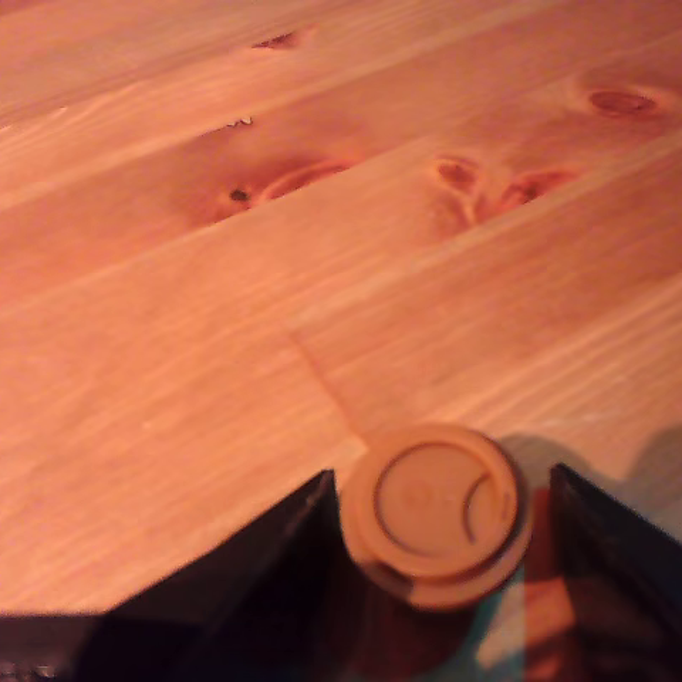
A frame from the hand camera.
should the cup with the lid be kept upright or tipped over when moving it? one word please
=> upright
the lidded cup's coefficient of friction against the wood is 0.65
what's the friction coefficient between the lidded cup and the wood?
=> it's 0.65
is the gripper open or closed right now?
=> the gripper is open, with its two jaws apart on either side of the lidded cup.
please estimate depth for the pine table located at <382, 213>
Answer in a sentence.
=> From the viewpoint of this photo, the pine table located at <382, 213> is 19.3 cm away.
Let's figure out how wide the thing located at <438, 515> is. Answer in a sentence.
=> The width across the thing located at <438, 515> works out to 3.1 cm.
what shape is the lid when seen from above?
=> the lid is round.
